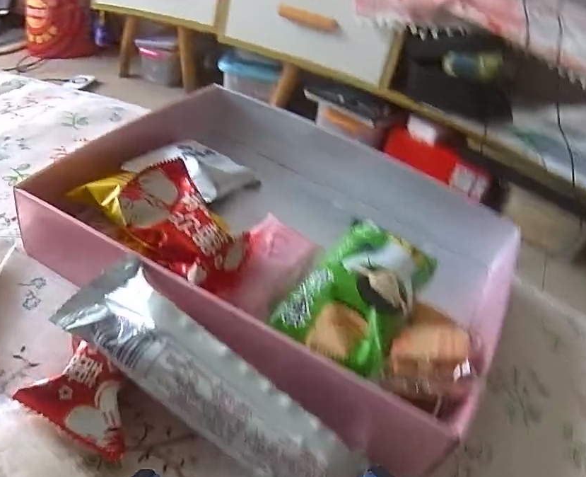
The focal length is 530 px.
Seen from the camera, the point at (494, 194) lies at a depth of 105.3 cm.
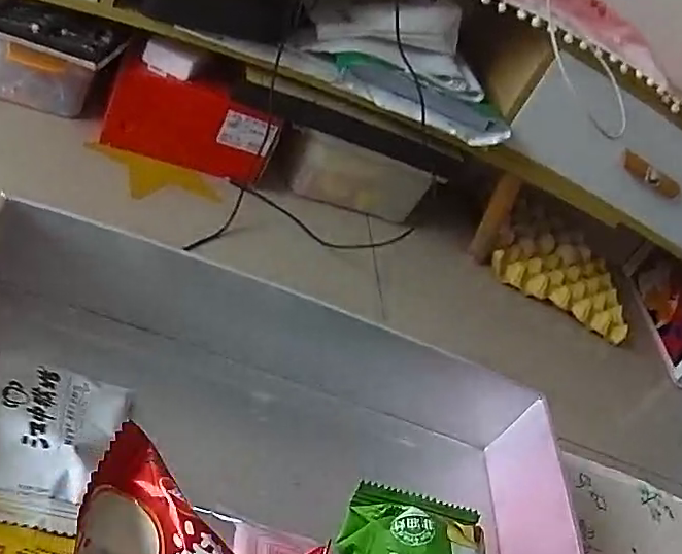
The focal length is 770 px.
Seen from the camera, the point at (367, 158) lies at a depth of 105.1 cm.
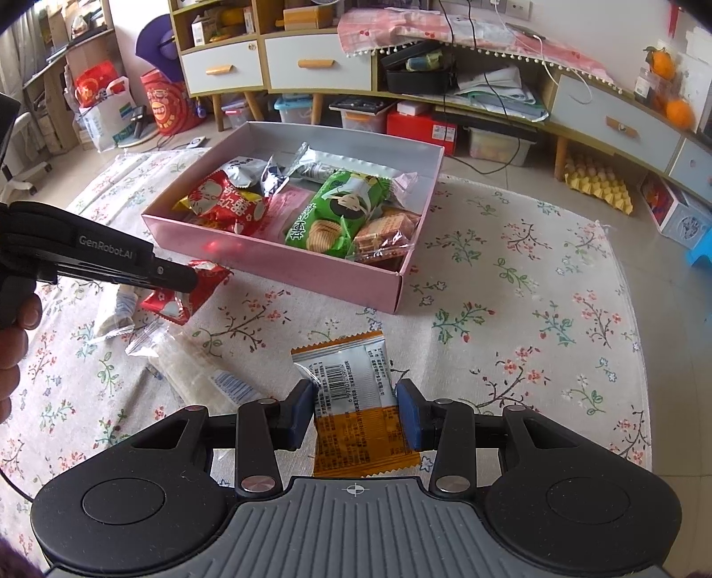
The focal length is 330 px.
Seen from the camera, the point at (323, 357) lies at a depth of 12.9 cm.
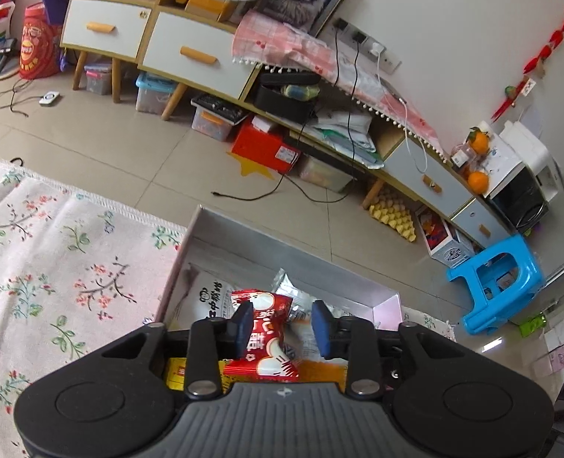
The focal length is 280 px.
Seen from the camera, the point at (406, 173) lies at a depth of 94.5 cm.
